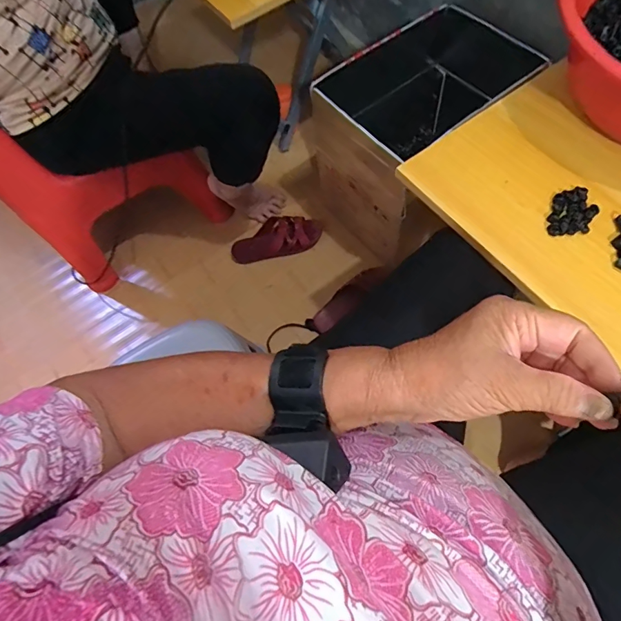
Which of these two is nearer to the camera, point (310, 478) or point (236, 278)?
point (310, 478)

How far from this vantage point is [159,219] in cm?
103.4

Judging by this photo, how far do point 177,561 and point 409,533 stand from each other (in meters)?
0.12

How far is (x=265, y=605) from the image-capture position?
160 mm

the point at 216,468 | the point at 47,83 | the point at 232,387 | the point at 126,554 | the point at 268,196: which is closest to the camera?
the point at 126,554

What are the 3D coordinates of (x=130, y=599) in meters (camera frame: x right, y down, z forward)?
(-0.063, 0.102, 0.155)

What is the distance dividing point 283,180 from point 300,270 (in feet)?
1.03

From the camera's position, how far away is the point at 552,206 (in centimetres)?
47.1

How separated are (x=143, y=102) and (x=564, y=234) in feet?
2.44

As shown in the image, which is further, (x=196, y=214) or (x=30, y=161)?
(x=196, y=214)

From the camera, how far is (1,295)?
108.8 cm

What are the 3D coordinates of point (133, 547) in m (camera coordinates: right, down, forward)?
(-0.069, 0.093, 0.173)

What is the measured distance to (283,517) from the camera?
0.613 ft

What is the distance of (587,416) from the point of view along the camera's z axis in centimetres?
21.9

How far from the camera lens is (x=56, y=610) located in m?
0.15

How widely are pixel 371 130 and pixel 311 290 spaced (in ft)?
1.36

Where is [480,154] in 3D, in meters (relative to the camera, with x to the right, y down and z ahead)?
(0.212, -0.195, 0.506)

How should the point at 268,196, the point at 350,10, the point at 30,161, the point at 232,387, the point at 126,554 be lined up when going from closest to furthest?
the point at 126,554
the point at 232,387
the point at 30,161
the point at 268,196
the point at 350,10

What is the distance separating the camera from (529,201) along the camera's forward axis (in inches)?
18.99

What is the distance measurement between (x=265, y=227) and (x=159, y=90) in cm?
39.4

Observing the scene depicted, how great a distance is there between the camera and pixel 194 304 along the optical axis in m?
1.05

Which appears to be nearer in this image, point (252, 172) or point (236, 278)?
point (252, 172)

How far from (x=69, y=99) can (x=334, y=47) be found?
66.5 cm
